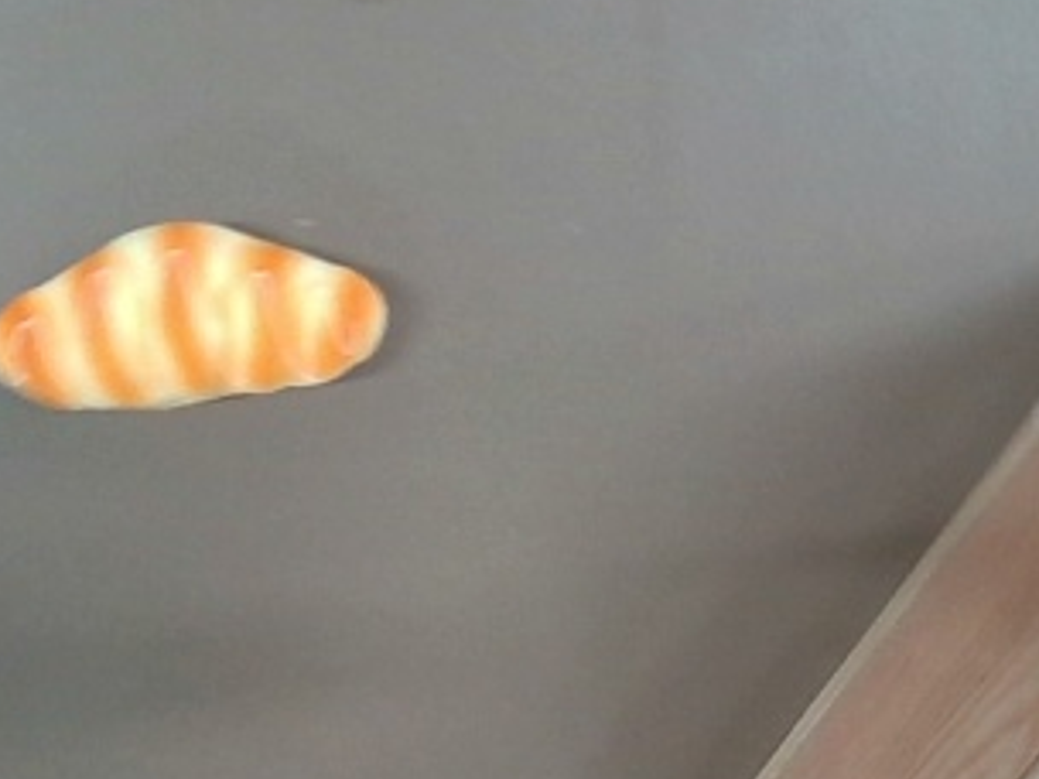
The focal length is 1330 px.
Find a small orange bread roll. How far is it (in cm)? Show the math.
Position in the image: (189, 312)
Endpoints: (167, 223), (195, 402)
Span in pixels = √((195 − 167)² + (402 − 223)²) = 181 px
Actual span ≈ 6.1 cm
Distance = focal length × actual span ÷ span in pixels = 1330 × 6.1 ÷ 181 = 44.8 cm
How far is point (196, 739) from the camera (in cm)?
52.1
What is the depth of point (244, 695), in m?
0.516
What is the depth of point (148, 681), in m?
0.514
